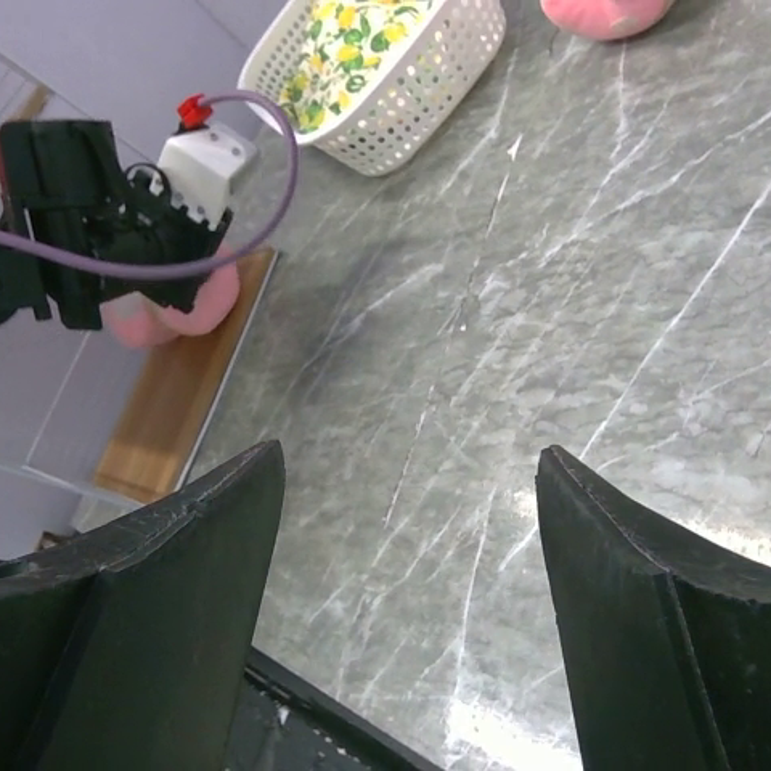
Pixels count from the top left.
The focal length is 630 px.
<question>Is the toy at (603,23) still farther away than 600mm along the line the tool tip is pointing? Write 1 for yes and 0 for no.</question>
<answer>0</answer>
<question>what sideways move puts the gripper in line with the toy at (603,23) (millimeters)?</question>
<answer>Right: 127mm</answer>
